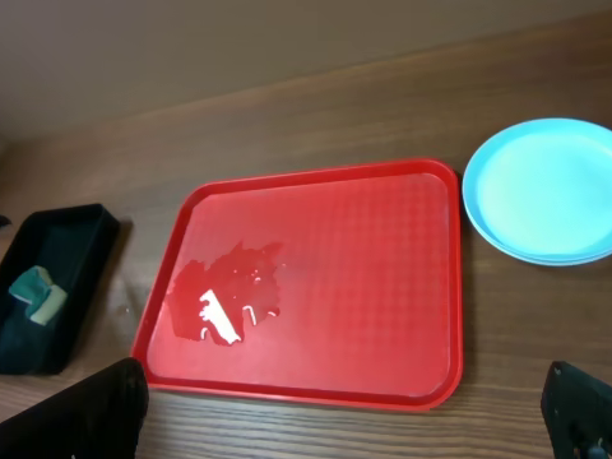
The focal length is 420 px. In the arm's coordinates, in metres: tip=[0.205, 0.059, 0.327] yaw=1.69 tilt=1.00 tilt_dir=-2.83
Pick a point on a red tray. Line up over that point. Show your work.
Red tray: pixel (304, 310)
Spot straight below the gripper: (452, 450)
Error right in the image: about -0.154 m
Error up in the image: about 0.148 m
Image right, in the arm's axes = (cos(yaw), sin(yaw)) = (cos(1.69), sin(1.69)) = (-0.119, 0.993)
Image up, in the arm's axes = (-sin(yaw), cos(yaw)) = (-0.993, -0.119)
Move = error right * image right + error up * image up = -0.154 * (-0.119, 0.993) + 0.148 * (-0.993, -0.119) = (-0.129, -0.171) m
Goal = tip + move = (0.205, 0.059) + (-0.129, -0.171) = (0.076, -0.112) m
Distance to move = sqrt((-0.129)^2 + (-0.171)^2) = 0.214 m
Lined up before the move (within 0.02 m)? 0.214 >= 0.02, so no
